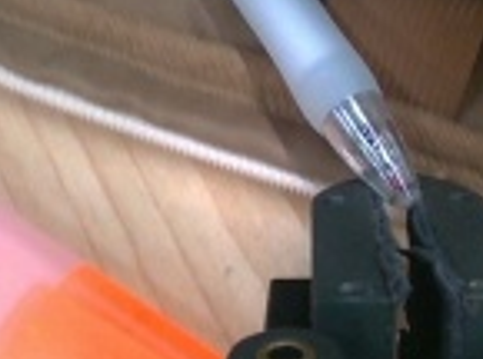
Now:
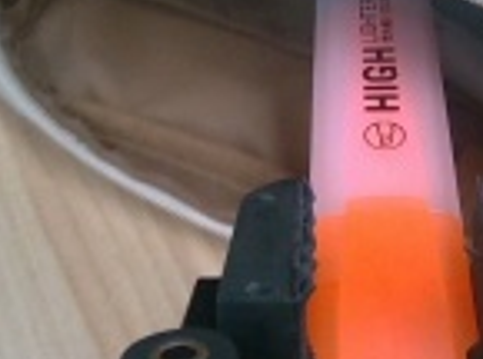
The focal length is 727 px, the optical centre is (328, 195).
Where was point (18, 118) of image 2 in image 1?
out of view
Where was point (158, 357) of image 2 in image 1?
on the gripper
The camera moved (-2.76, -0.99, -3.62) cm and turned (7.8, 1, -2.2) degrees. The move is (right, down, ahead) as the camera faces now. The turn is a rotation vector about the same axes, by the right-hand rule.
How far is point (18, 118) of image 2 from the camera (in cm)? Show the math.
Match in image 1: out of view, so can't triangulate
Depth: about 18.3 cm
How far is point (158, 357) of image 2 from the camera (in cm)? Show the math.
Match in image 1: it moves with the camera, so can't triangulate
Depth: about 6.5 cm
